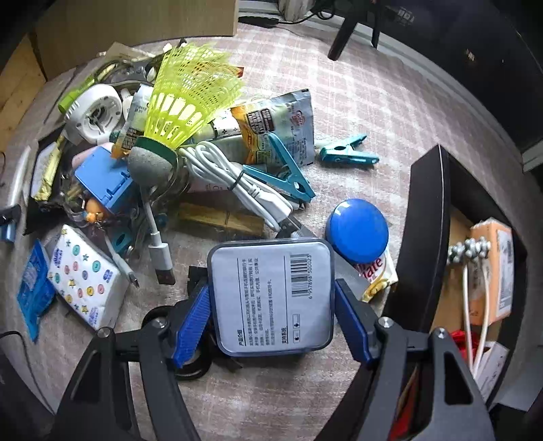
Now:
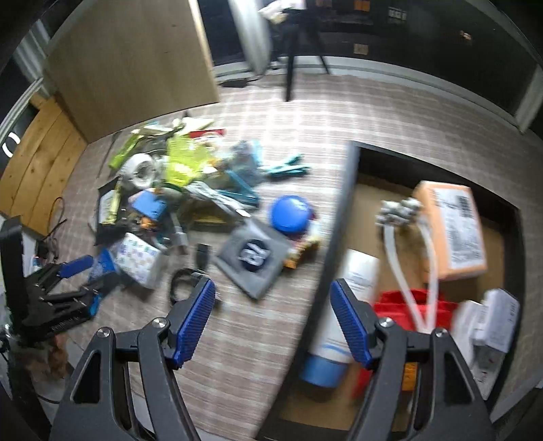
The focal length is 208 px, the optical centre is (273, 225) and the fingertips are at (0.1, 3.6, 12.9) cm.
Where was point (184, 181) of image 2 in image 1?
[178, 137]
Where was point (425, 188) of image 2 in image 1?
[493, 228]
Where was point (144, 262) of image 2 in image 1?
[92, 291]
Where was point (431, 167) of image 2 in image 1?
[487, 200]
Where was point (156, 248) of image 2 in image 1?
[114, 266]
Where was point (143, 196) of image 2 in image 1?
[93, 157]
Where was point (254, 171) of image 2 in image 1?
[307, 144]
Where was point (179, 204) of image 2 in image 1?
[161, 184]
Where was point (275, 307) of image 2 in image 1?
[322, 367]
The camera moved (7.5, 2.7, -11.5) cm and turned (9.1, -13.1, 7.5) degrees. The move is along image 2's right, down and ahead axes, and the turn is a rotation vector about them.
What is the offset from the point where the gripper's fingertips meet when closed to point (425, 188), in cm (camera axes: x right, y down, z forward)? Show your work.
Same point in image 1: (493, 228)
Lens distortion: too large to triangulate
Depth by eye ≈ 18.2 cm
Right of the camera ≈ 16.8 cm
Down from the camera ≈ -4.1 cm
From the fingertips = (right, down, depth) − fingertips = (16.8, -4.1, 18.2) − (0.1, 3.6, 12.9) = (16.7, -7.7, 5.3) cm
Would the fingertips close on that exact spot? no
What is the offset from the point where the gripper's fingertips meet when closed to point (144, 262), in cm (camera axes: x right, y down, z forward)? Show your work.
Same point in image 1: (92, 291)
Lens distortion: too large to triangulate
Depth by eye ≈ 22.4 cm
Right of the camera ≈ -16.3 cm
Down from the camera ≈ 4.7 cm
From the fingertips = (right, down, depth) − fingertips = (-16.3, 4.7, 22.4) − (0.1, 3.6, 12.9) = (-16.4, 1.1, 9.5) cm
Would the fingertips close on that exact spot? no
